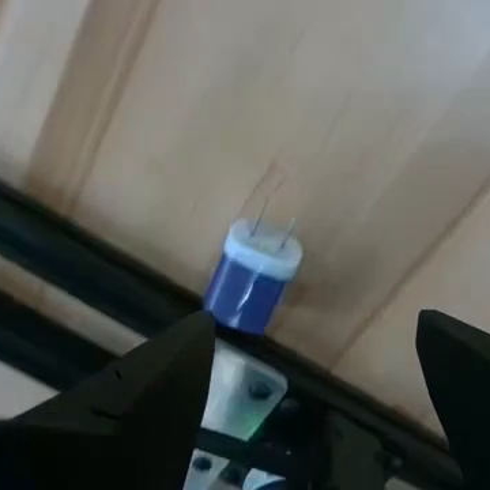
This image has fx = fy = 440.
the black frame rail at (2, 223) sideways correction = Left 5 in
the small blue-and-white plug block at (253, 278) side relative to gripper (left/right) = Left
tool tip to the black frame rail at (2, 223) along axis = 3 in
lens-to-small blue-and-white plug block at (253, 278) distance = 7 in
